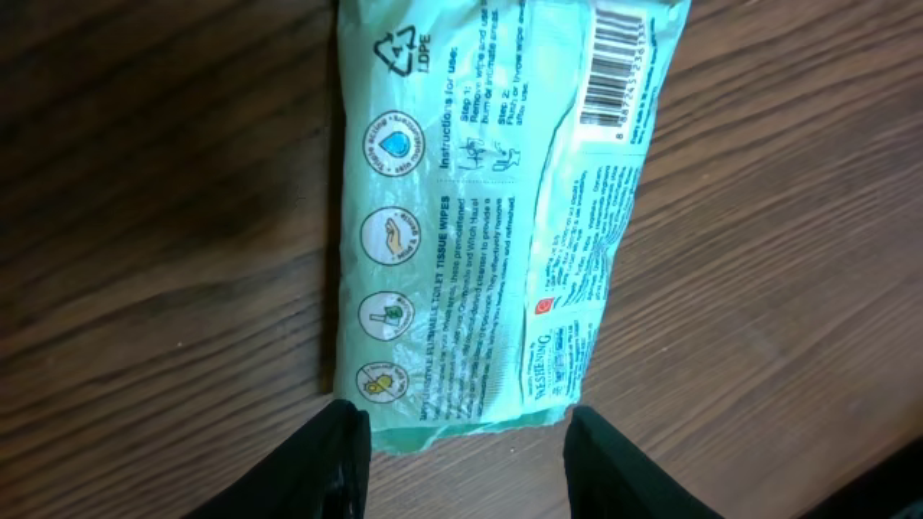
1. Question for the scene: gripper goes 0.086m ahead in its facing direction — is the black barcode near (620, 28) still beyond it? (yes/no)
no
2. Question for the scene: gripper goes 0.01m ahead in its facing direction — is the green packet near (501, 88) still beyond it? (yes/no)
yes
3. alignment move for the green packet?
Aiming the tool tip at the green packet without moving forward requires 0.009m right and 0.062m up.
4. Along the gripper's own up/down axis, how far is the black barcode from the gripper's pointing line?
The vertical component of the black barcode's offset from the gripper axis, in the wrist image, is 0.073m up.
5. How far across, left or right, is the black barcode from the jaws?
Taken left-right from the claw, the black barcode is located 0.034m right.
